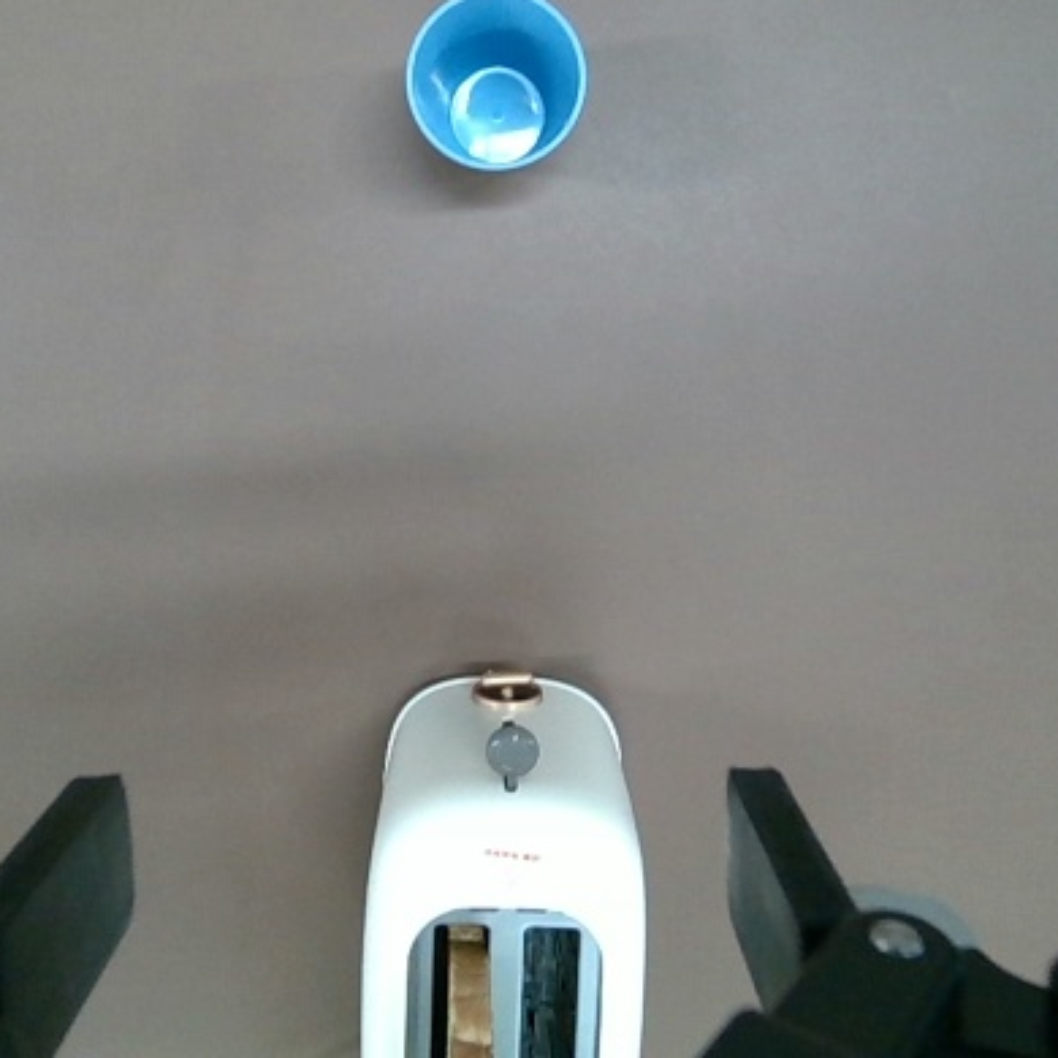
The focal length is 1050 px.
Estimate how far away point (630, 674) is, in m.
0.630
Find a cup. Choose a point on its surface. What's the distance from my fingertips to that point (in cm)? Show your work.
Where the fingertips would meet: pixel (428, 793), depth: about 16.4 cm
Cup: pixel (495, 66), depth: about 58.4 cm
Forward = object depth - fingertip depth = 58.4 - 16.4 = 42.0 cm
Right of the fingertips: about 0.9 cm
Down from the fingertips: about -25.2 cm
Total distance = sqrt(forward^2 + right^2 + down^2) = sqrt(42.0^2 + 0.9^2 + (-25.2)^2) = 49.0 cm
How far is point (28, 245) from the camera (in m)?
0.602
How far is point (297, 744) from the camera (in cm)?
63.7
